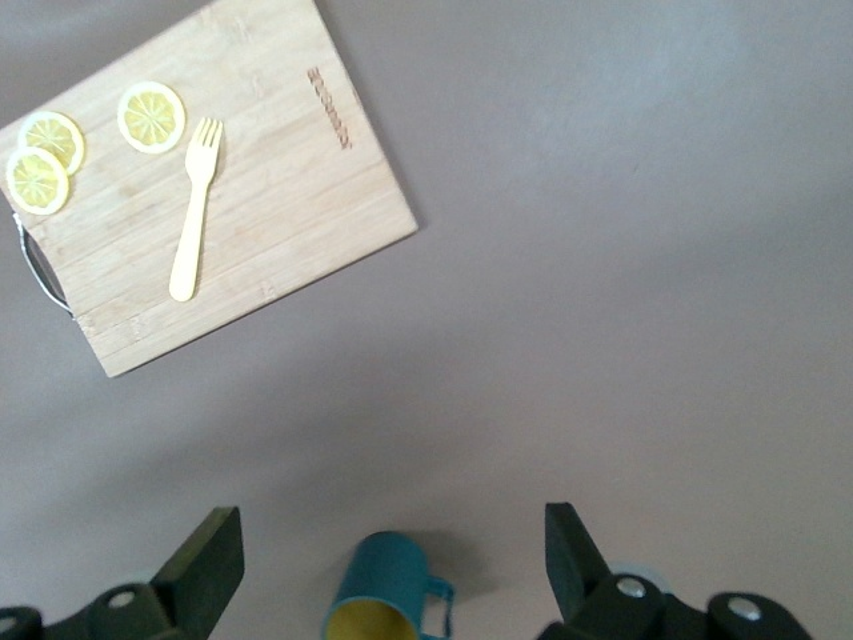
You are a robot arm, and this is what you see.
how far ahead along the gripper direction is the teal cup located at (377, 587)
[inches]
9.2

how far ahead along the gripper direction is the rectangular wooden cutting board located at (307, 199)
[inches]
11.2

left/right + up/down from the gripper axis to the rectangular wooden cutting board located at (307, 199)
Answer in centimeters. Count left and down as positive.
[8.9, -13.0]

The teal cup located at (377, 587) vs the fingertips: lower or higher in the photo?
Lower.

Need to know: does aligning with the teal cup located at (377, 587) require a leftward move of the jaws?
Yep.

